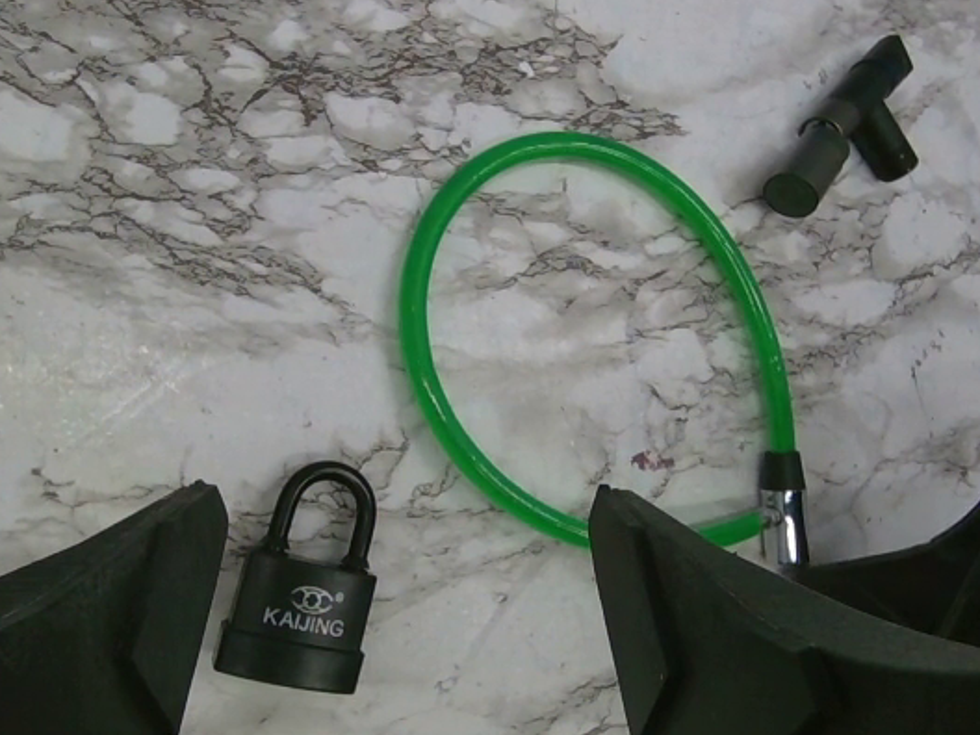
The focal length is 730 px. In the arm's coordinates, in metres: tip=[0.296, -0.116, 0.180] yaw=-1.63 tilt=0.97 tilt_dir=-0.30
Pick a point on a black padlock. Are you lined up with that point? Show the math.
Black padlock: pixel (294, 631)
Going straight down, the gripper lands at: (297, 481)
Offset right in the image ≈ -0.003 m
Offset up in the image ≈ -0.057 m
Image right, in the arm's axes = (cos(yaw), sin(yaw)) = (cos(-1.63), sin(-1.63)) = (-0.059, -0.998)
Image up, in the arm's axes = (-sin(yaw), cos(yaw)) = (0.998, -0.059)
Move = offset right × image right + offset up × image up = -0.003 × (-0.059, -0.998) + (-0.057) × (0.998, -0.059) = (-0.057, 0.006) m
Target = tip + move = (0.296, -0.116) + (-0.057, 0.006) = (0.239, -0.110) m
Length of the move = √((-0.057)² + 0.006²) = 0.057 m
Lined up (within 0.02 m)? 0.057 ≥ 0.02, so no
